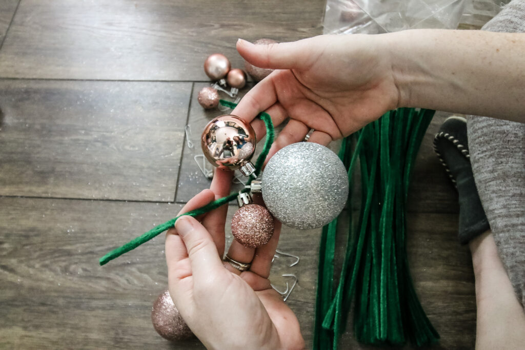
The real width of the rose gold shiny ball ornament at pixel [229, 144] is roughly 0.04 m.
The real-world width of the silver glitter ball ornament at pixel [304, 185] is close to 0.06 m.
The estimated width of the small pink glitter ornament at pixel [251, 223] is 0.03 m.
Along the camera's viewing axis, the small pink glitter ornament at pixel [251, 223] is 0.36 m out.
